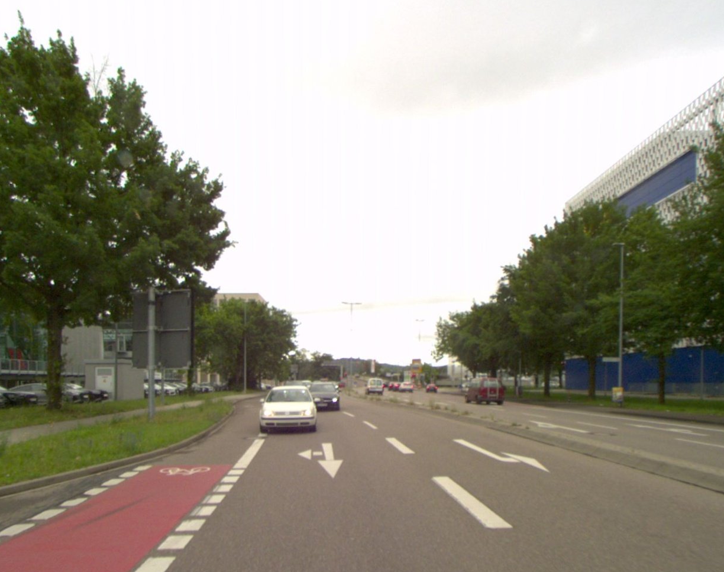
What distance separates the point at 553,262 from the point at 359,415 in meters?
26.8

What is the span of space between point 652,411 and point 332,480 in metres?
25.4

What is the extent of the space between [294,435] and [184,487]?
813 cm

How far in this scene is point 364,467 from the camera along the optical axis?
32.6 feet

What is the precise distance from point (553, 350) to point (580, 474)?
42734 mm

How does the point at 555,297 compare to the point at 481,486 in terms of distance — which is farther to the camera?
the point at 555,297

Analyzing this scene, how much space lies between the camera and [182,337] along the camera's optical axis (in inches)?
724

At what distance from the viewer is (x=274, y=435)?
632 inches

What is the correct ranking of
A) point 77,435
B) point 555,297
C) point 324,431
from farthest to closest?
point 555,297 > point 324,431 > point 77,435

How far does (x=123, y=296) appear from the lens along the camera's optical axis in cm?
2159

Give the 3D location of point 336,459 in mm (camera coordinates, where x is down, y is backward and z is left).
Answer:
(3662, -10877, 552)

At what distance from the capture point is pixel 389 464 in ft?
33.4

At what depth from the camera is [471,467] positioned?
9.72 m

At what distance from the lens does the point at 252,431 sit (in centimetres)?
1739

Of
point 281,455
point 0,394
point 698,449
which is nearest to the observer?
point 281,455

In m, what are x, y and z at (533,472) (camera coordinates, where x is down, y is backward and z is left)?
(3.27, -9.16, -2.98)

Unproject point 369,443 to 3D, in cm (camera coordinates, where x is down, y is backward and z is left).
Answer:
(408, -1343, -16)

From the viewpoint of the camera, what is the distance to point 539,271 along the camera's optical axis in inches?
1796

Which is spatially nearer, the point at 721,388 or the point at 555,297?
the point at 555,297

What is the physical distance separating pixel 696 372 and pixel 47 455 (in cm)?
5956

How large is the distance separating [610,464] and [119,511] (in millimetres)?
8234

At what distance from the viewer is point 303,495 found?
7584 mm

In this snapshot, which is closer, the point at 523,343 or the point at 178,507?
the point at 178,507
